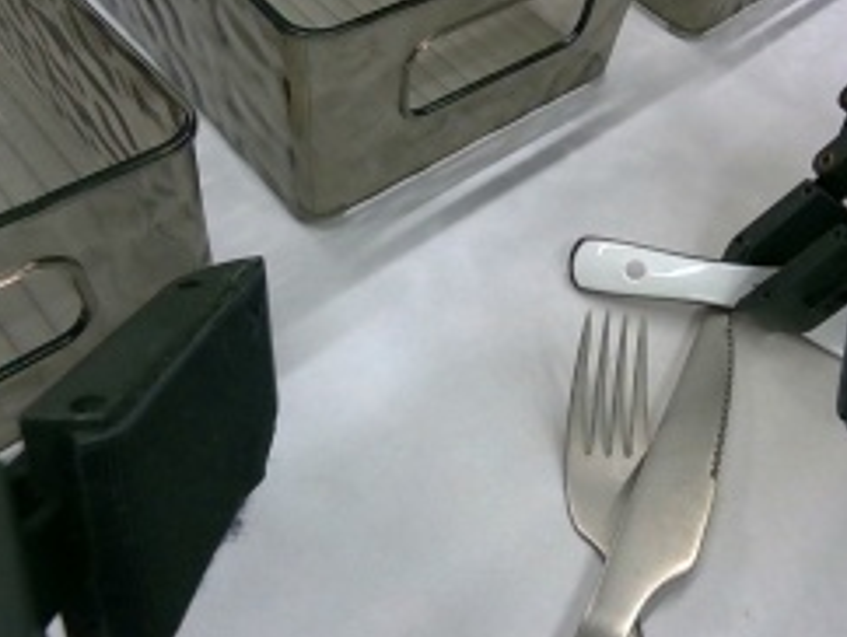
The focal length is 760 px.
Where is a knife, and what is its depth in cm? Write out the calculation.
Pixel: (666, 502)
Opposite edges: (635, 483), (707, 509)
Span in the image = √((707 − 635)² + (509 − 483)²) = 77 px
True span ≈ 2.0 cm
Depth = focal length × true span / span in the image = 760 × 2.0 / 77 = 19.7 cm
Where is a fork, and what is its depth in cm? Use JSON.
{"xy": [607, 428], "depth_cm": 21.9}
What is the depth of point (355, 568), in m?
0.18
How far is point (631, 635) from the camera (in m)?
0.18
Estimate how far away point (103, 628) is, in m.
0.07
